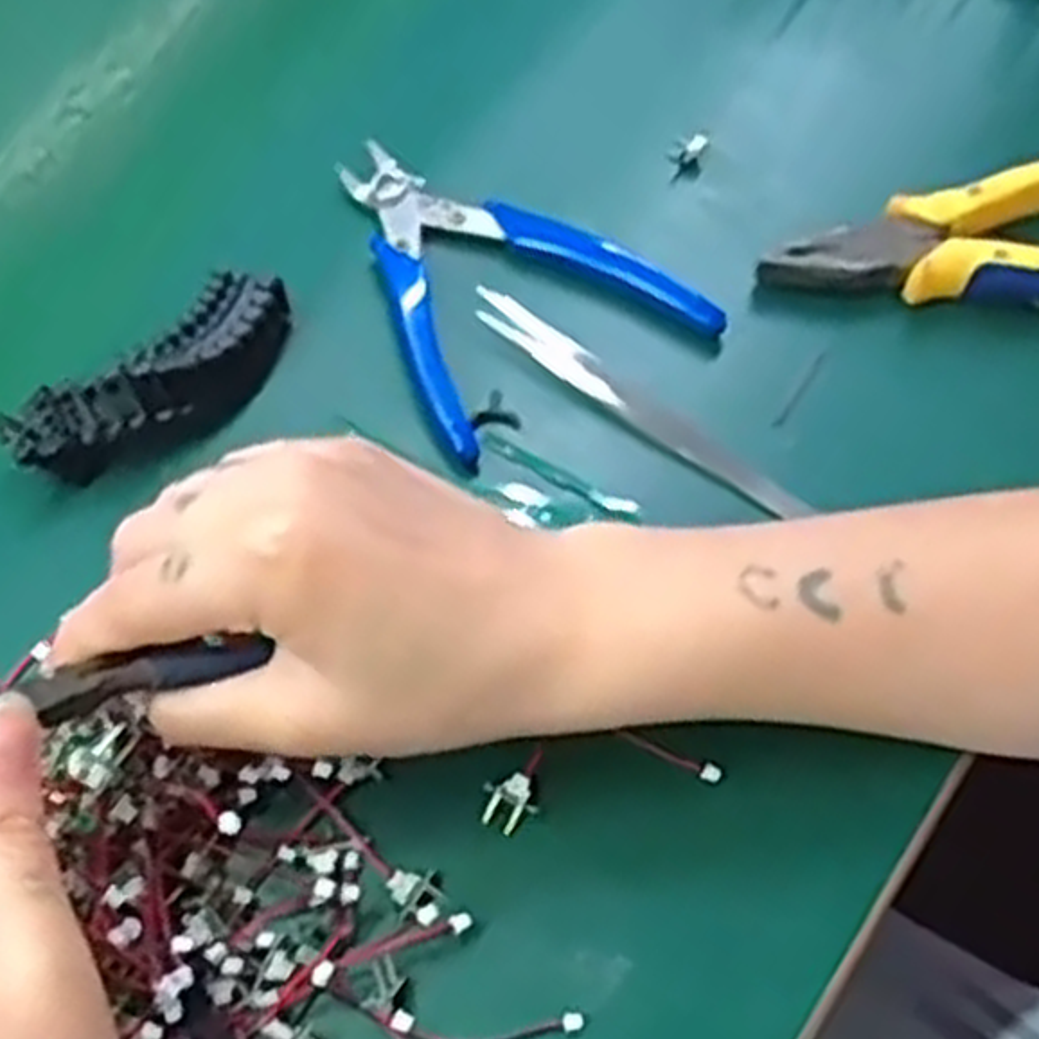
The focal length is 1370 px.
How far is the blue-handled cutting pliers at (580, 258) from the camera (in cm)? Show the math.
Opposite edges: (339, 173), (724, 329)
Actual size parallel to the image plane ≈ 13.6 cm
Size in the image = √((724 − 339)² + (329 − 173)²) = 415 px
Depth = focal length × actual size / size in the image = 1370 × 13.6 / 415 = 44.9 cm
